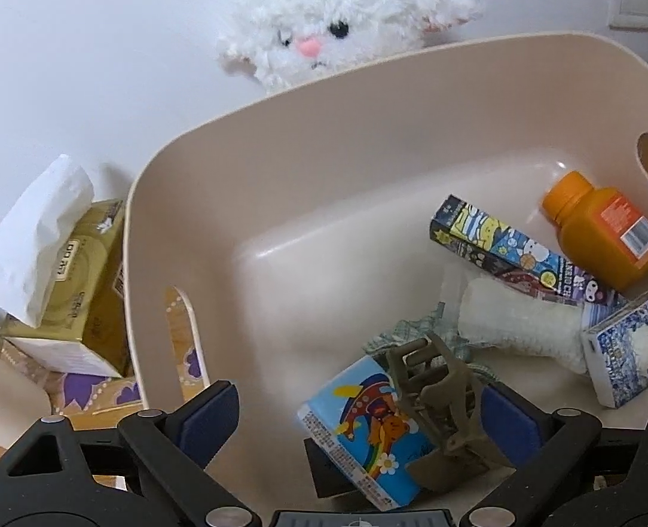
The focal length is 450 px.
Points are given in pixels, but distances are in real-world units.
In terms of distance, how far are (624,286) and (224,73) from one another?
12.40 inches

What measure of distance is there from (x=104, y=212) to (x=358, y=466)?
277 mm

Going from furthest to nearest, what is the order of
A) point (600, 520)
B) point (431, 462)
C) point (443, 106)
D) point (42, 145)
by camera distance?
point (42, 145) > point (443, 106) > point (431, 462) > point (600, 520)

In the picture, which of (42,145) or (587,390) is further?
(42,145)

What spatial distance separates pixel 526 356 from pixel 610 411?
0.199 feet

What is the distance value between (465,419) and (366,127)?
6.41 inches

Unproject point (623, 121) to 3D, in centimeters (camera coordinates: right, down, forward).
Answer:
(18.1, -9.2, 21.8)

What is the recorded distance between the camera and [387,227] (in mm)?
289

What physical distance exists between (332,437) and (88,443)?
124 millimetres

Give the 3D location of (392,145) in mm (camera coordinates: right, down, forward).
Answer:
(40, -71, 258)

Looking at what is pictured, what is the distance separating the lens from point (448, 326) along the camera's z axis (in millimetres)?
248

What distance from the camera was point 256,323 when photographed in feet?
0.91

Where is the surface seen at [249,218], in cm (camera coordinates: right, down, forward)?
(-4.7, -2.9, 27.7)

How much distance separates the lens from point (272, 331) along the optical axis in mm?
273

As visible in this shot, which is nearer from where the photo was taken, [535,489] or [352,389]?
[535,489]

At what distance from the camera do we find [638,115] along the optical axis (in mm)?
206

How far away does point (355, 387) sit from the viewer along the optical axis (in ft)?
0.65

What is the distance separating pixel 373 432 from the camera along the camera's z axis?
187 millimetres

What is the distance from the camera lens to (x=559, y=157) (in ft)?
0.90

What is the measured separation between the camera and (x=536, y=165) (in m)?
0.28

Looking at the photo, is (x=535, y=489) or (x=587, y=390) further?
(x=587, y=390)

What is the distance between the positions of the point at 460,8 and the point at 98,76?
268 millimetres

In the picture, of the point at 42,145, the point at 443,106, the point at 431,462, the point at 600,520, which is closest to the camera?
the point at 600,520
